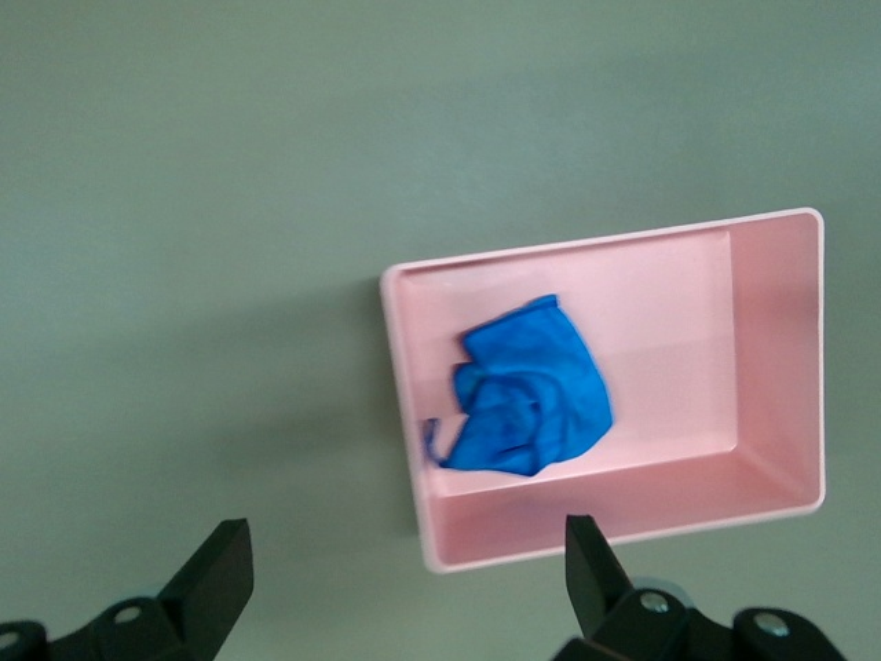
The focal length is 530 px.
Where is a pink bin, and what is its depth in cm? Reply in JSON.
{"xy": [698, 317], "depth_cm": 49.5}
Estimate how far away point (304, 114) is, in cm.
44.4
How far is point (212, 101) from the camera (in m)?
0.439
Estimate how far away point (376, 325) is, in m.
0.482
